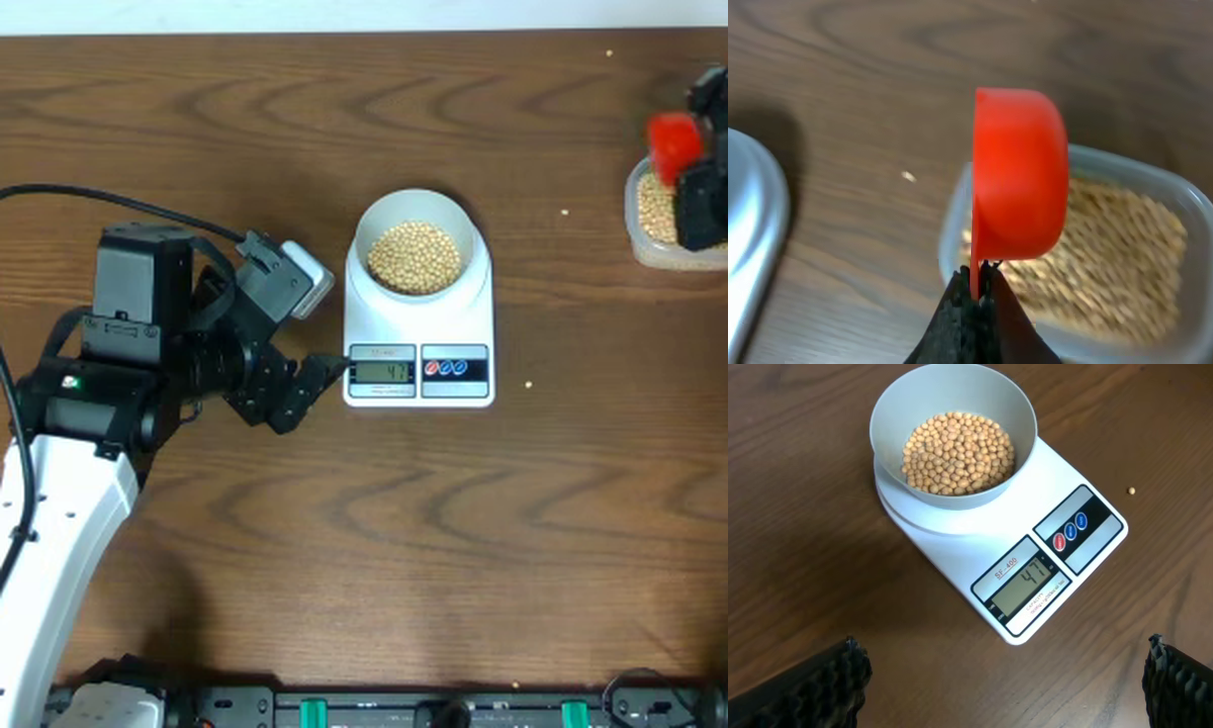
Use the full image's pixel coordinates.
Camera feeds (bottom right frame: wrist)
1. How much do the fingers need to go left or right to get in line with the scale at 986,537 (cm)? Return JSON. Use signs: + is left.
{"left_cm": 2.0}
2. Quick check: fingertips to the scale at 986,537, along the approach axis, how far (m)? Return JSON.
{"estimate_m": 0.180}
